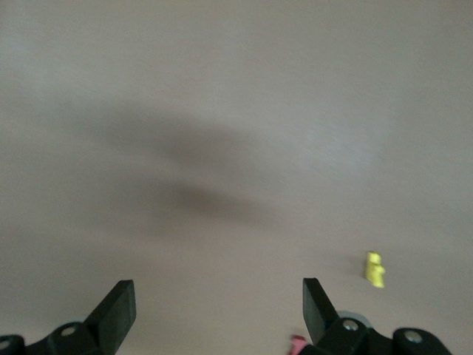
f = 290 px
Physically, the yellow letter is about 4.2 cm in length.
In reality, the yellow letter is 2.2 cm wide.
